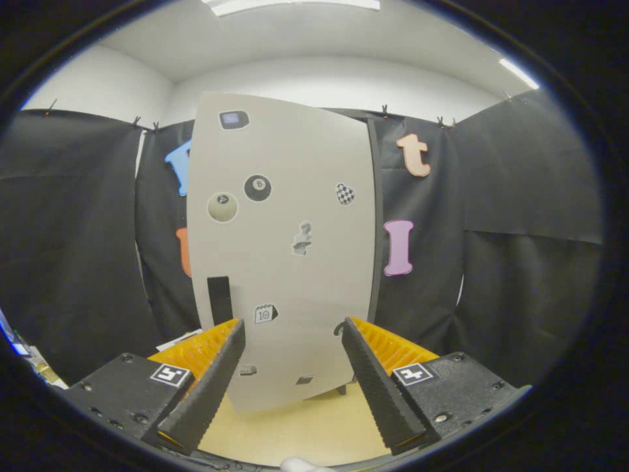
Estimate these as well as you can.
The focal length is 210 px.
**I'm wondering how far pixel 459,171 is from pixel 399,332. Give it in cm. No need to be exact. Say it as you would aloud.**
one hundred eight centimetres

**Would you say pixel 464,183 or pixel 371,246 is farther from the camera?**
pixel 464,183

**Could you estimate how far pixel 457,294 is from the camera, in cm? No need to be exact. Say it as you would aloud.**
one hundred two centimetres

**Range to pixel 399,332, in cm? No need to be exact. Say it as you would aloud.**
one hundred four centimetres

